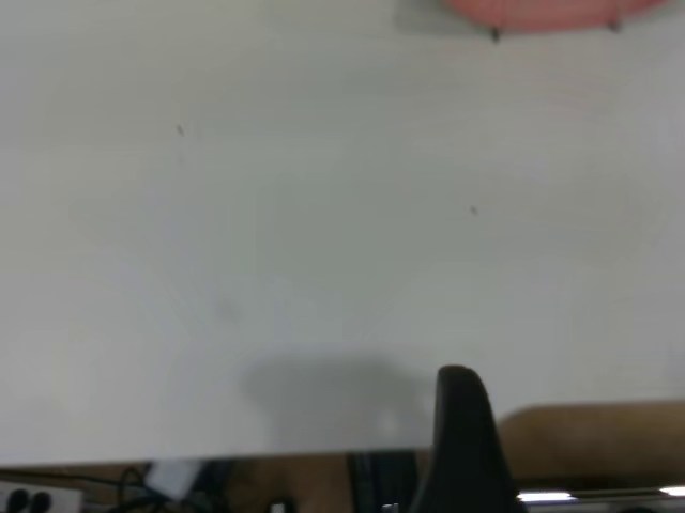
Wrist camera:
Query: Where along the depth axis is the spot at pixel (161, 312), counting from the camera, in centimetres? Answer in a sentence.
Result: From where the picture was taken, the spot at pixel (161, 312) is about 45.7 centimetres away.
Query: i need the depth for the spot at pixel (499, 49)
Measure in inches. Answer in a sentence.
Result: The spot at pixel (499, 49) is at a depth of 18.7 inches.
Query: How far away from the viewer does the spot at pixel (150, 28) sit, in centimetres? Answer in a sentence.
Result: The distance between the lens and the spot at pixel (150, 28) is 48.3 centimetres.
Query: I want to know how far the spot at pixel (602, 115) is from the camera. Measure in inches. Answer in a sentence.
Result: The z-distance from the camera to the spot at pixel (602, 115) is 18.4 inches.
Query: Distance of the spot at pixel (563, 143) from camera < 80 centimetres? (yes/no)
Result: yes
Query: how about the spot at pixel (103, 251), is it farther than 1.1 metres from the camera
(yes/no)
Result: no
